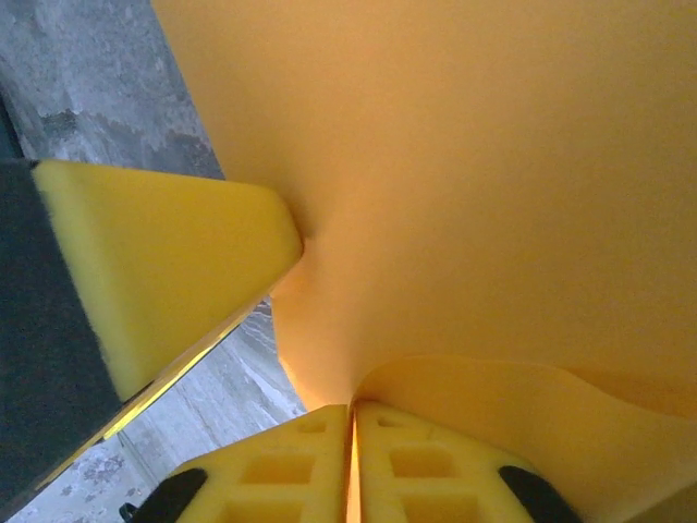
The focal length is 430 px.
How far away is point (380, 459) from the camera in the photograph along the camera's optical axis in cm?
6.6

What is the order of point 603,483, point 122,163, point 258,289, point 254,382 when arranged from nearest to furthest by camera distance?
point 603,483 → point 258,289 → point 254,382 → point 122,163

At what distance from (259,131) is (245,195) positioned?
0.02 meters

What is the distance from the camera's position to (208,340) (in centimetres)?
6.9

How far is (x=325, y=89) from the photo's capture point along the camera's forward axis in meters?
0.07

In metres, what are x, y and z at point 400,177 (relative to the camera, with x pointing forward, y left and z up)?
(0.064, -0.008, 0.013)

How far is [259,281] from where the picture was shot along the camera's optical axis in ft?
0.24

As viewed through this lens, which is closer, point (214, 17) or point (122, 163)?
point (214, 17)

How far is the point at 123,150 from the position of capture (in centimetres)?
15.5

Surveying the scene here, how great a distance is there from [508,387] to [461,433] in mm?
18

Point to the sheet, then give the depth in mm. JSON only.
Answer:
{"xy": [468, 163], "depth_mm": 55}

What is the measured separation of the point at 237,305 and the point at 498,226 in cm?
4.2

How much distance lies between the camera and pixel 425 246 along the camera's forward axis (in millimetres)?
64

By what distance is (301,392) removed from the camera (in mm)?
115

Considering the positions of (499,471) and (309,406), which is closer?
(499,471)

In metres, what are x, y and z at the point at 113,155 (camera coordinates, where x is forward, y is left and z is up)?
(0.165, 0.092, 0.042)

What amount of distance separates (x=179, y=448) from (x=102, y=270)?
10.59 inches

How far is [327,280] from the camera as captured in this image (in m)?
0.09
